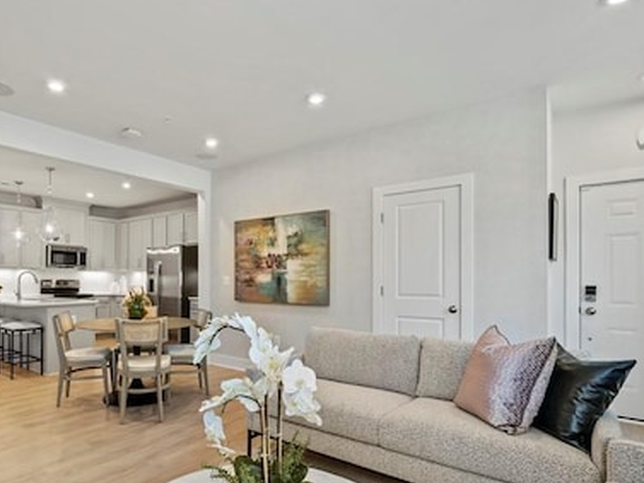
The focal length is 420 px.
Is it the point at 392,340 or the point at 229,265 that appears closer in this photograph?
the point at 392,340

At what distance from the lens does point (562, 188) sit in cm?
438

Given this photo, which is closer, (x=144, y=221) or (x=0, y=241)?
(x=0, y=241)

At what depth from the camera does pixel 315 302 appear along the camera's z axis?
4.82 metres

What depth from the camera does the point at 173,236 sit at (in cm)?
734

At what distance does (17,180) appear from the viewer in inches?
228

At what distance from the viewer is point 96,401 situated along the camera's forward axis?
12.0ft

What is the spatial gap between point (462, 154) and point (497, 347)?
214 centimetres

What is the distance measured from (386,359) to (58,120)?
369cm

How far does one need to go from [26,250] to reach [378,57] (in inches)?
266

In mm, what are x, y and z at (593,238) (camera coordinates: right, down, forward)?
(2323, -3, 4228)

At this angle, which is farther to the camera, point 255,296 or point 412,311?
point 255,296

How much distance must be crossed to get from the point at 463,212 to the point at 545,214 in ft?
2.01

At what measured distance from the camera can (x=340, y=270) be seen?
15.6 ft

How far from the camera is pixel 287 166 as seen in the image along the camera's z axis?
17.0ft

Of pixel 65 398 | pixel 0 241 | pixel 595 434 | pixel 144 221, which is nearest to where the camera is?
pixel 595 434

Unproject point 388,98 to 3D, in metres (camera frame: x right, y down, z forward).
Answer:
(0.52, -1.22, 3.87)

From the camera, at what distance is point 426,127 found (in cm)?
438

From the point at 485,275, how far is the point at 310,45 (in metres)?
2.46

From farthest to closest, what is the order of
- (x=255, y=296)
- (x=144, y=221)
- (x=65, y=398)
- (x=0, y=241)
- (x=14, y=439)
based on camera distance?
(x=144, y=221)
(x=0, y=241)
(x=255, y=296)
(x=65, y=398)
(x=14, y=439)

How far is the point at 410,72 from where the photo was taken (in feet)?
11.3

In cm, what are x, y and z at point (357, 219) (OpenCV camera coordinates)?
(33, -22, 469)

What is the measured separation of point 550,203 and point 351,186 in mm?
1802
